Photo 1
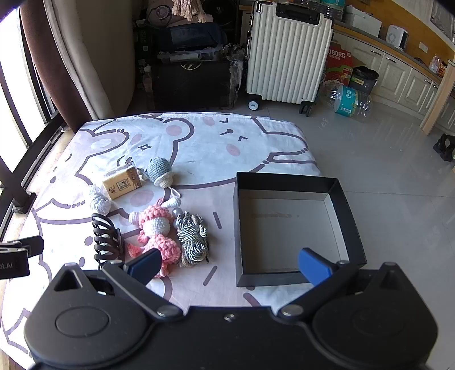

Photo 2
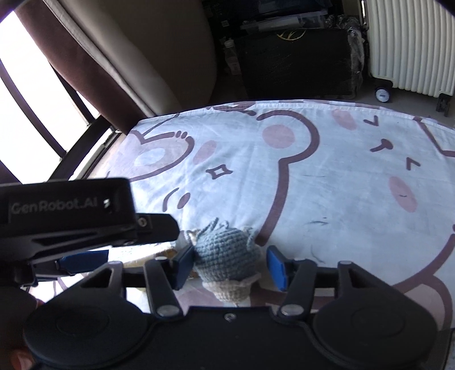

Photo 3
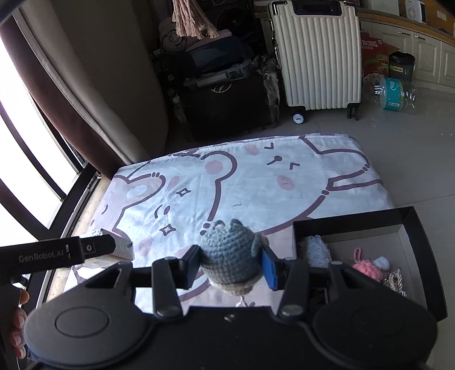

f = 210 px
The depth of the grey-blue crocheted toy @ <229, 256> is 12.3 centimetres.
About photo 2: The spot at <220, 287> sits 12.4 centimetres from the camera.
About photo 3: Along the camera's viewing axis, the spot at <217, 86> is 75.0 centimetres out.
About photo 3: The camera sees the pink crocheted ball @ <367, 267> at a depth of 21.6 centimetres.
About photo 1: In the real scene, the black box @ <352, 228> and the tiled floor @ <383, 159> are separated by 79.7 centimetres, point to point.
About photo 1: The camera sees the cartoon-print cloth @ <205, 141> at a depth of 51.8 centimetres.
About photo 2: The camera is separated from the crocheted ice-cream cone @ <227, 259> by 12.4 centimetres.
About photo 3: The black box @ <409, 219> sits 24.0 centimetres from the camera.
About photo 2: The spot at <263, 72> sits 56.2 centimetres from the camera.
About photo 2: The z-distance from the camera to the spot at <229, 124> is 31.8 centimetres.
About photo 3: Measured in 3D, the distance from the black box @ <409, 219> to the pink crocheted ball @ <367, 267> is 12.0 centimetres.
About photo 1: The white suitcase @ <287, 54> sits 74.4 centimetres from the camera.
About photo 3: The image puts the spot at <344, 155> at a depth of 42.9 centimetres.
